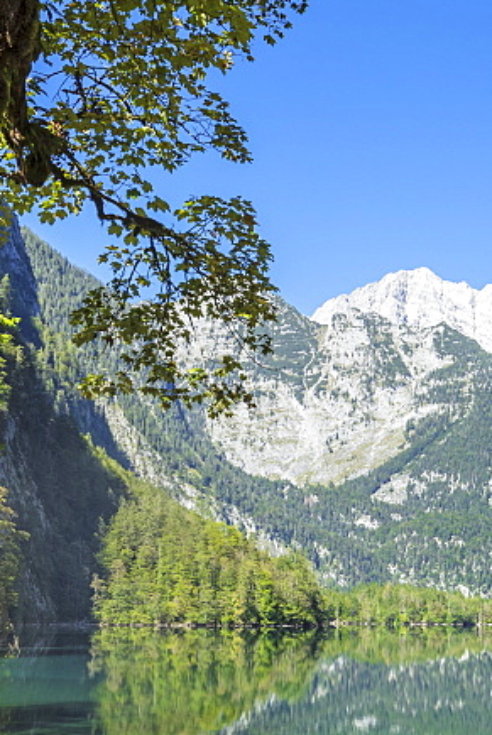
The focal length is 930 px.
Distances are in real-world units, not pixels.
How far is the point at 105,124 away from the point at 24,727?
44041mm

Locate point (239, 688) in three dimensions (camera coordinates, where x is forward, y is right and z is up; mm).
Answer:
(73816, -500, -26006)

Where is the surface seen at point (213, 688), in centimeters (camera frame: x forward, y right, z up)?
(7308, -250, -2567)

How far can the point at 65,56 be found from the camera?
1138 centimetres

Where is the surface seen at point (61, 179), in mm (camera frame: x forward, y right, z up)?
(10775, -1957, 1999)

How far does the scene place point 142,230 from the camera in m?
11.2

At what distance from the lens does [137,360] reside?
12370 millimetres

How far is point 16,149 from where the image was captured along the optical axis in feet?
30.6

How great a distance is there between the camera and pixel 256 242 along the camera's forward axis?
1145 centimetres

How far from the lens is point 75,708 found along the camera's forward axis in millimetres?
58207

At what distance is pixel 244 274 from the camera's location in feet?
38.0

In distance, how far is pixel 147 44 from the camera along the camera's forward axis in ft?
36.8

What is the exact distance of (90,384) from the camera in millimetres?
12800

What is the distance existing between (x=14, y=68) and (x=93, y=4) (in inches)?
152
